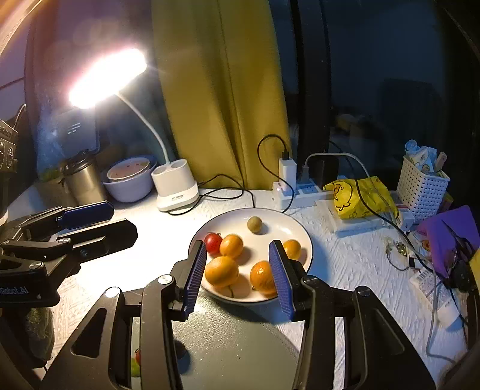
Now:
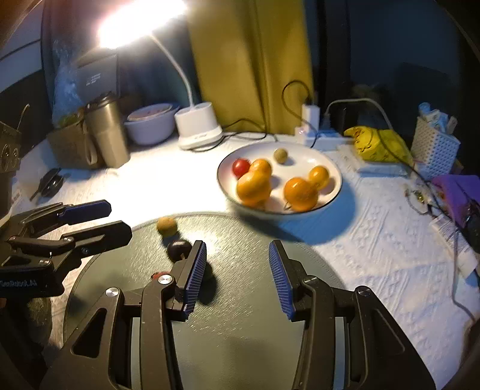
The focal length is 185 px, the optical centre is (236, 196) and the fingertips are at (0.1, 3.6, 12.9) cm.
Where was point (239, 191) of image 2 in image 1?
[208, 277]
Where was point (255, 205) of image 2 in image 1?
[223, 290]
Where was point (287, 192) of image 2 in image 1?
[253, 277]
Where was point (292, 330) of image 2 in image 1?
out of view
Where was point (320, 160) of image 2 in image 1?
[293, 230]
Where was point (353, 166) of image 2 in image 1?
[330, 228]
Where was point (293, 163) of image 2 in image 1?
[268, 231]
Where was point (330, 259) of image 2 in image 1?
[293, 338]
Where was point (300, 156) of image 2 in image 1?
[274, 224]
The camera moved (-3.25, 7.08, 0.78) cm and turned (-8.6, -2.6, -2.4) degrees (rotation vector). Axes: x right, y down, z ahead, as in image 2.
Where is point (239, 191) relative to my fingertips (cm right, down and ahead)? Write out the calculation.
In image 1: (208, 277)
Lens distortion: too large to triangulate
Estimated depth ~ 21.5 cm
Right of the camera = (x - centre x) * depth / focal length = (239 - 236) * 21.5 / 185 = 0.3 cm
Down from the camera = (y - centre y) * depth / focal length = (191 - 196) * 21.5 / 185 = -0.6 cm
Offset = (right, down, depth) - fingertips = (0.3, -0.6, 21.5) - (0.1, 3.6, 12.9) = (0.2, -4.2, 8.6) cm
Is that point where the fingertips would close? no
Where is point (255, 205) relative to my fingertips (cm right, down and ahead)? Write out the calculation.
In image 1: (223, 290)
Lens distortion: too large to triangulate
Estimated depth ~ 21.7 cm
Right of the camera = (x - centre x) * depth / focal length = (255 - 236) * 21.7 / 185 = 2.2 cm
Down from the camera = (y - centre y) * depth / focal length = (205 - 196) * 21.7 / 185 = 1.1 cm
Offset = (right, down, depth) - fingertips = (2.2, 1.1, 21.7) - (0.1, 3.6, 12.9) = (2.1, -2.5, 8.8) cm
Is that point where the fingertips would close? no
